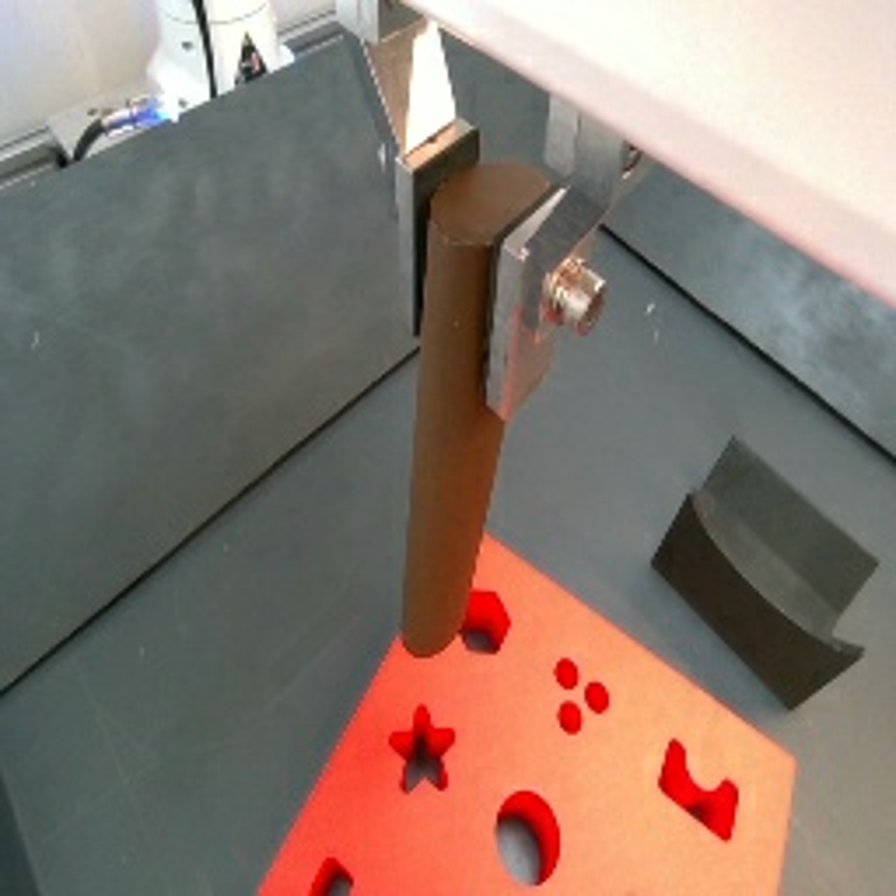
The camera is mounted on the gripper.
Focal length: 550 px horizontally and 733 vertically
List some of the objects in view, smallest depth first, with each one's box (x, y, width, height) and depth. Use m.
- red board with holes: [259, 539, 535, 357]; 0.310 m
- black curved block: [654, 441, 224, 266]; 0.425 m

